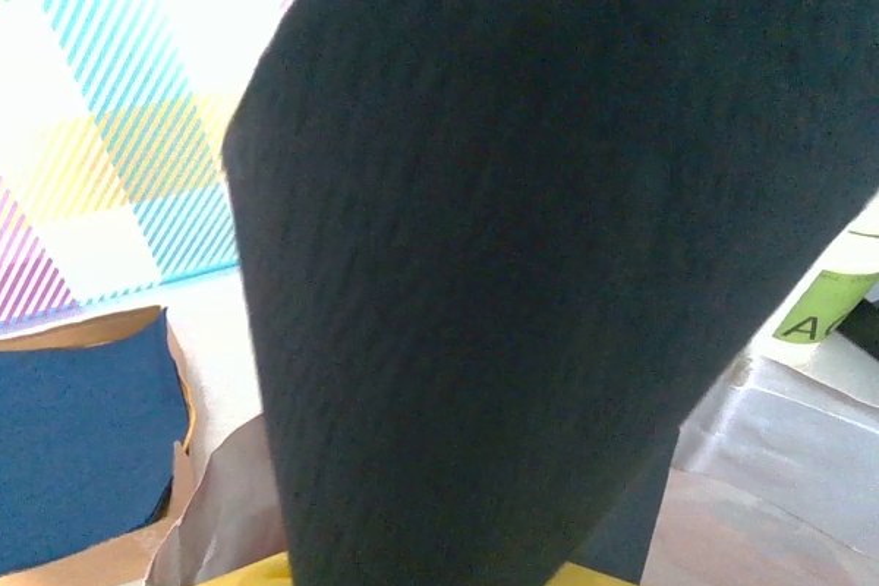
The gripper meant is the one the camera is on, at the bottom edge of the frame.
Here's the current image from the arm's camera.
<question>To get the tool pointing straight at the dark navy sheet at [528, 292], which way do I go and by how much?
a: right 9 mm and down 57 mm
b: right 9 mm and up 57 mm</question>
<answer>b</answer>
